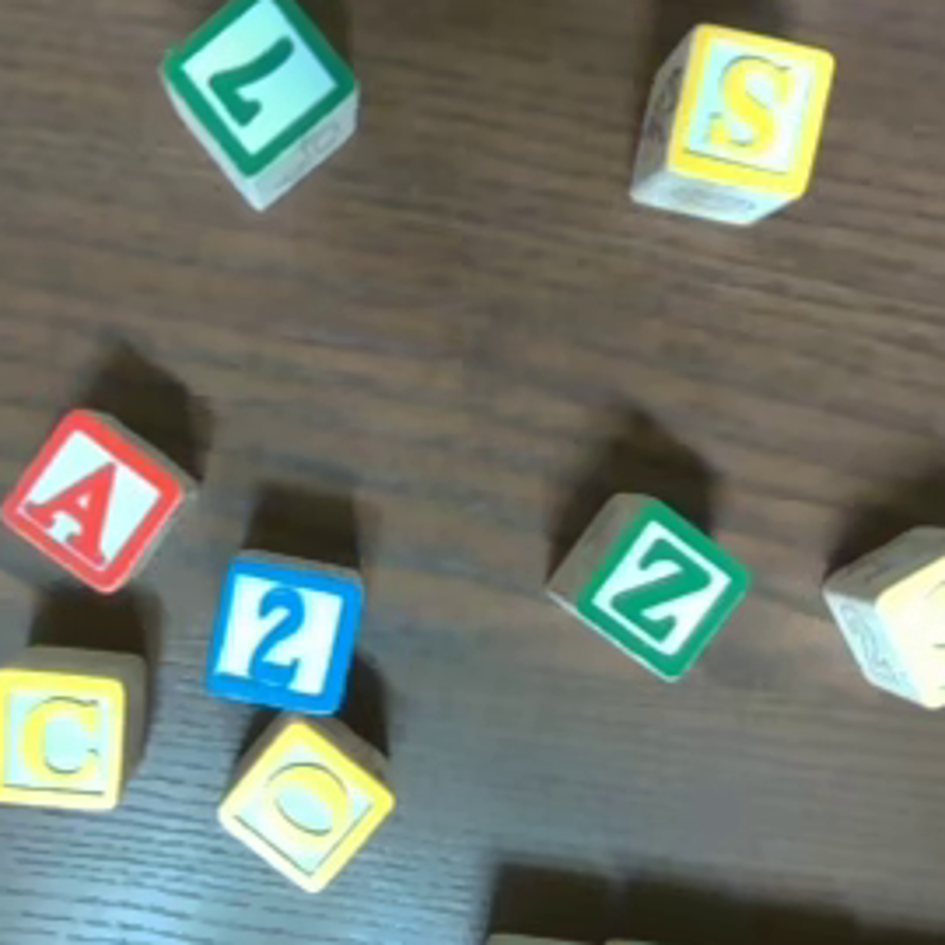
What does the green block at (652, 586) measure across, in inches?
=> 1.4 inches
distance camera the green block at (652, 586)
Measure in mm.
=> 247 millimetres
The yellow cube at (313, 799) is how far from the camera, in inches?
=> 9.9 inches
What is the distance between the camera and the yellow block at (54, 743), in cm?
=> 24.9 centimetres
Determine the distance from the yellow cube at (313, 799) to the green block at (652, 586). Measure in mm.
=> 88 millimetres
